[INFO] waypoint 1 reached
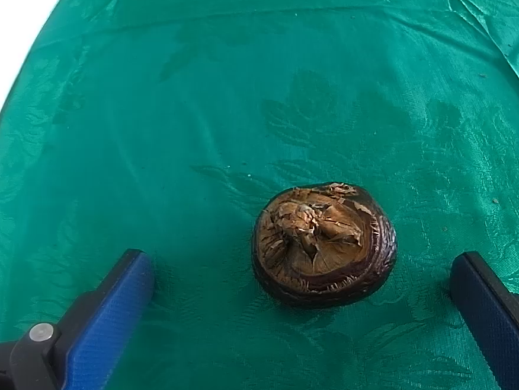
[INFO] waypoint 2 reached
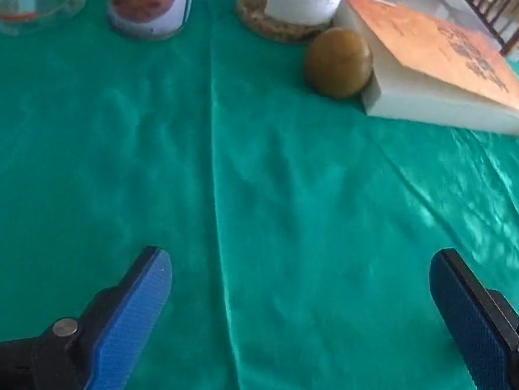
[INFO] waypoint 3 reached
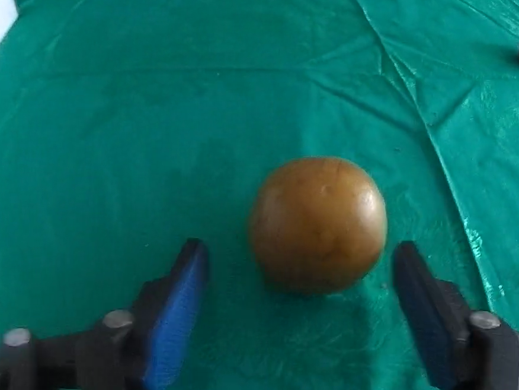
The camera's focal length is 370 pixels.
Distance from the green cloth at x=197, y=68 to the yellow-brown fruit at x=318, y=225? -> 14.1 cm
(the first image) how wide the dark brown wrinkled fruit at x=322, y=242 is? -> 4.0 cm
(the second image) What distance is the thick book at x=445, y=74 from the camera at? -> 26.1 cm
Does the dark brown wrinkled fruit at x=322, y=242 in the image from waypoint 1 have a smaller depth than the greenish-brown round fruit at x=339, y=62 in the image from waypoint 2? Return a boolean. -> true
